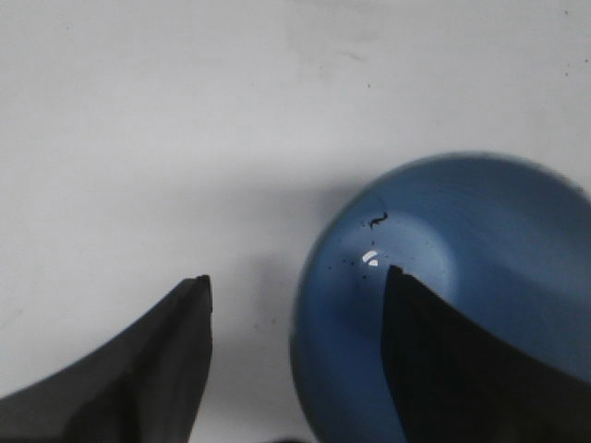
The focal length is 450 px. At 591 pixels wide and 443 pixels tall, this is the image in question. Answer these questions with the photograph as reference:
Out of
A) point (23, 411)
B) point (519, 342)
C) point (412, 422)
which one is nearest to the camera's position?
point (23, 411)

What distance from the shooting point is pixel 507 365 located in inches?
3.07

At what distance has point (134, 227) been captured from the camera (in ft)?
0.555

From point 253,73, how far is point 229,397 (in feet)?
0.400

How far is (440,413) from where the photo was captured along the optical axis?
0.091 m

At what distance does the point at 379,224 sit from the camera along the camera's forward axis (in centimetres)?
17.2

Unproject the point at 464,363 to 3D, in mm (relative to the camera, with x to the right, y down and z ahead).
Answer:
(29, 28, 80)

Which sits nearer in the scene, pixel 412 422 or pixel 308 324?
pixel 412 422

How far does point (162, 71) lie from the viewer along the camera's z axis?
173mm

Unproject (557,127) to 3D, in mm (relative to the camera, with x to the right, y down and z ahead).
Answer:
(102, -29, 178)

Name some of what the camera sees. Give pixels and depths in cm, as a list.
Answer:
- cup (480, 240): 16.8 cm

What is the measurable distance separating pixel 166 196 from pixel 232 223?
0.087 feet

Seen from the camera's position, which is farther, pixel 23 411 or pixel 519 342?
pixel 519 342

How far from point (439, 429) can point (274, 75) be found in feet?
0.430

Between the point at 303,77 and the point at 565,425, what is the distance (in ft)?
0.468

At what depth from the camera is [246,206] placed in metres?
0.172

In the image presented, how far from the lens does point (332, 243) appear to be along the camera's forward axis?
0.171 m

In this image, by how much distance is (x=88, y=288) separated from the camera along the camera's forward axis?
16.7 cm
